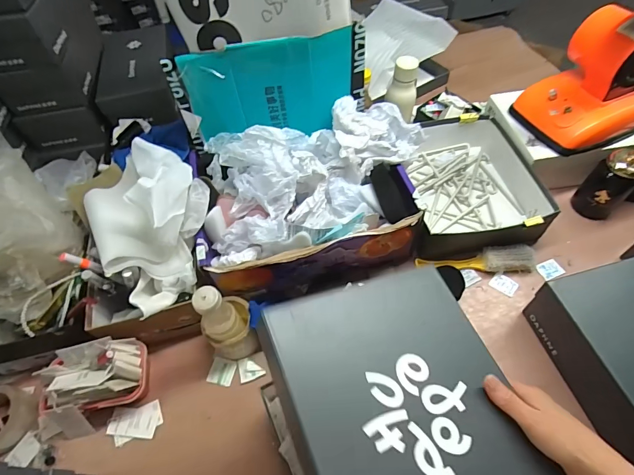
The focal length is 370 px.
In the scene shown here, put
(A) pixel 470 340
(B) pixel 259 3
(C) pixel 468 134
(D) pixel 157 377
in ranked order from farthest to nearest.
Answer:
1. (C) pixel 468 134
2. (D) pixel 157 377
3. (B) pixel 259 3
4. (A) pixel 470 340

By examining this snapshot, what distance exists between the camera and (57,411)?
568 mm

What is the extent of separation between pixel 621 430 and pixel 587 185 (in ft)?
1.516

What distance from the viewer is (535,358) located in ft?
2.094

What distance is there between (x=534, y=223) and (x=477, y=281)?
148 millimetres

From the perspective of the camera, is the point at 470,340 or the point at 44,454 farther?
the point at 44,454

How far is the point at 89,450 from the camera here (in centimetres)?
59.5

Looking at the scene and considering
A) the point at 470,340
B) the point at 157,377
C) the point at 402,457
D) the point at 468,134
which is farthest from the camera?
the point at 468,134

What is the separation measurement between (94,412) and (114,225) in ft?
1.051

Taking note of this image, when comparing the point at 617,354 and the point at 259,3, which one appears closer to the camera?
the point at 617,354

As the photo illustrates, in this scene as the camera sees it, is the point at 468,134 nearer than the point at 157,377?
No

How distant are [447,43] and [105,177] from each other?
2.981 ft

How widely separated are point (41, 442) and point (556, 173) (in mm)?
1139

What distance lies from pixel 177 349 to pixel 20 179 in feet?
1.291

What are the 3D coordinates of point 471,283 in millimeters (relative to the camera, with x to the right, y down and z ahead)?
(301, 90, 721)

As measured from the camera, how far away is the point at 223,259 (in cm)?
63.5

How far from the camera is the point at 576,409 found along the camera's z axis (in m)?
0.590

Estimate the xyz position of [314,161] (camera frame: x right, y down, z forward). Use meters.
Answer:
(-0.005, -0.137, 0.663)

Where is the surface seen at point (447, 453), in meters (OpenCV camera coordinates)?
(0.125, 0.208, 0.356)

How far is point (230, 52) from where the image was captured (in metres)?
0.634

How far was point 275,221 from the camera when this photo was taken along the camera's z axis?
635 mm

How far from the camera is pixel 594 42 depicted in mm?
691

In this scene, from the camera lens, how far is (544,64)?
3.581 feet
